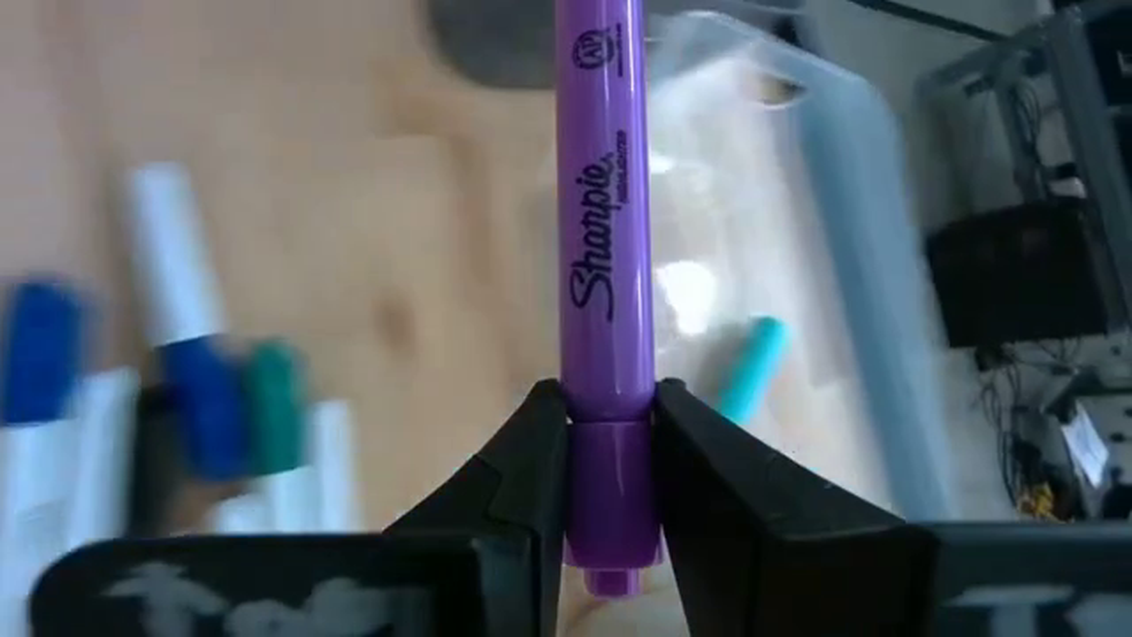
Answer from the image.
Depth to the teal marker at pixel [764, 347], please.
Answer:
28.8 cm
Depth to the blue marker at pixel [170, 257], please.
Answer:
16.0 cm
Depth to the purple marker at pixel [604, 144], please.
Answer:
10.3 cm
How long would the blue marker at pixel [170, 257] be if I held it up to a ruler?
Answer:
9.1 cm
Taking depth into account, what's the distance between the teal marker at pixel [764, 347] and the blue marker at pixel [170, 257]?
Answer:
24.7 cm
